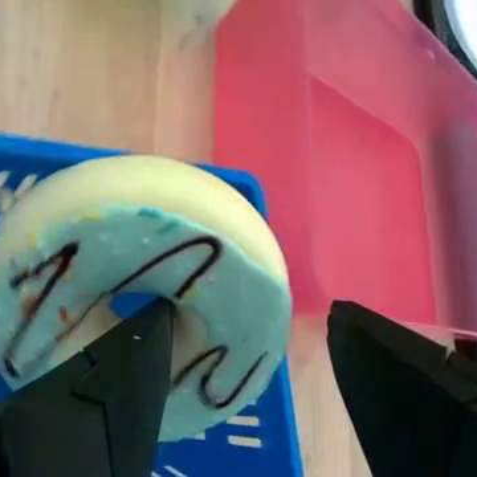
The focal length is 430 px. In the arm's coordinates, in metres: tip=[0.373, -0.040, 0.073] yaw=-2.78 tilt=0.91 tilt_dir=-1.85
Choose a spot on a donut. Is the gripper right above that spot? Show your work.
Donut: at (134, 286)
Spot straight below the gripper: (249, 313)
Offset right in the image ≈ -0.029 m
Offset up in the image ≈ 0.003 m
Image right, in the arm's axes = (cos(yaw), sin(yaw)) = (cos(-2.78), sin(-2.78)) = (-0.935, -0.354)
Image up, in the arm's axes = (-sin(yaw), cos(yaw)) = (0.354, -0.935)
Move = offset right × image right + offset up × image up = -0.029 × (-0.935, -0.354) + 0.003 × (0.354, -0.935) = (0.028, 0.007) m
New position = tip + move = (0.373, -0.040) + (0.028, 0.007) = (0.401, -0.033) m
Distance to move = √(0.028² + 0.007²) = 0.029 m
Lined up (within 0.02 m)? 0.029 ≥ 0.02, so no
